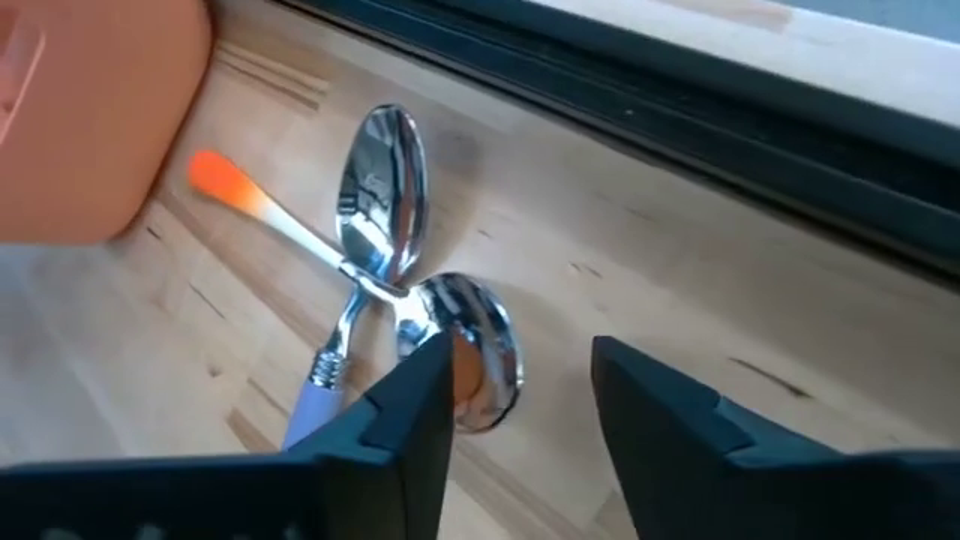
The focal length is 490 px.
Which way should a virtual pan shift the view, left or right, so that the orange-handled spoon seen at x=285, y=225 drifts toward the centre? -> Left.
Gripper shoves the orange-handled spoon seen at x=285, y=225 sideways, camera view: which way does it go, left or right? -> Left.
